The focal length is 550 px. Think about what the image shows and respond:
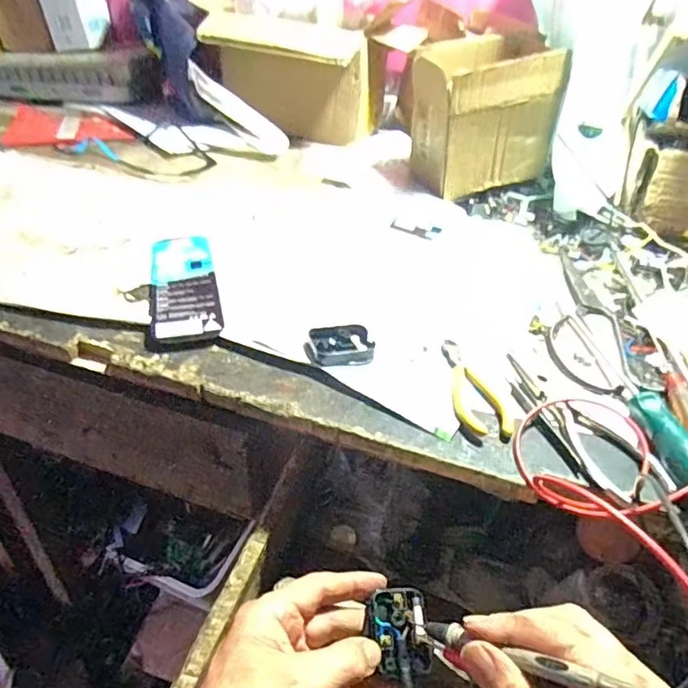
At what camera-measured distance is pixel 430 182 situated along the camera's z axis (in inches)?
26.20

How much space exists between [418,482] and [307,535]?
0.106 meters

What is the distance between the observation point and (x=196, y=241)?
57.0 cm

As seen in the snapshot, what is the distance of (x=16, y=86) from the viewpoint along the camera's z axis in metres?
0.900

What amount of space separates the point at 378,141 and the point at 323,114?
0.086 metres

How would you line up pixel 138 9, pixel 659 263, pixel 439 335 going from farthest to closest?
pixel 138 9, pixel 659 263, pixel 439 335

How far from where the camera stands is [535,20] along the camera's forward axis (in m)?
0.780

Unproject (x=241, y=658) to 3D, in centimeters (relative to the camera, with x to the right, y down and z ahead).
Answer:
(-5.5, 16.8, 29.7)

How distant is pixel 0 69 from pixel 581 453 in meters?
1.024

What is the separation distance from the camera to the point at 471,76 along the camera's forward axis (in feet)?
1.857

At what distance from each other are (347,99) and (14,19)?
22.92 inches

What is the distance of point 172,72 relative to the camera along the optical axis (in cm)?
77.9

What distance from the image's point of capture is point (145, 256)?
1.793 ft

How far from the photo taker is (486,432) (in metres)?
0.387

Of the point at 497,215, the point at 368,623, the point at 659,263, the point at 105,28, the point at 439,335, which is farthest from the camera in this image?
the point at 105,28

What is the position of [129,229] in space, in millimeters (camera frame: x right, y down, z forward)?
(-229, -123, 594)

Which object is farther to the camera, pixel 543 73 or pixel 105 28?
pixel 105 28

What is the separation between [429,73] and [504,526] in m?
0.466

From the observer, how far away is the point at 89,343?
1.478 feet

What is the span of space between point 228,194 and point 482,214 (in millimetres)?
302

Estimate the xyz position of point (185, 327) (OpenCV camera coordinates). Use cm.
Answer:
(-12.8, -1.4, 44.9)

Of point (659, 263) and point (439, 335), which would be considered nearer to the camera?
point (439, 335)

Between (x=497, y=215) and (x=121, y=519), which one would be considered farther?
(x=121, y=519)
